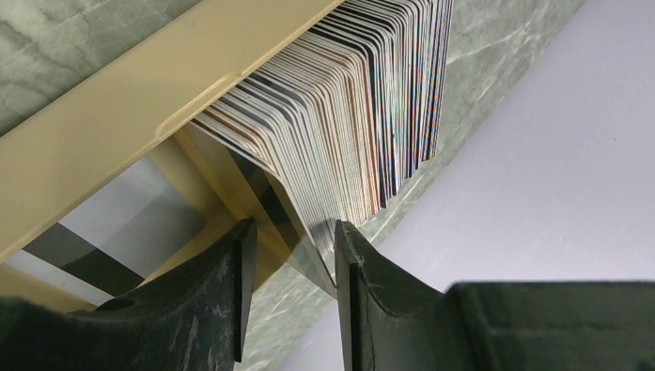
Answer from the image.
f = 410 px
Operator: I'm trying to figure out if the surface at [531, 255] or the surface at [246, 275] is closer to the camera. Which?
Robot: The surface at [246, 275] is closest.
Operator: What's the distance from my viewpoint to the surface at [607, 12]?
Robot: I'd say 49.1 cm.
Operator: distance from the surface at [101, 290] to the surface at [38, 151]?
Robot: I get 8.7 cm.
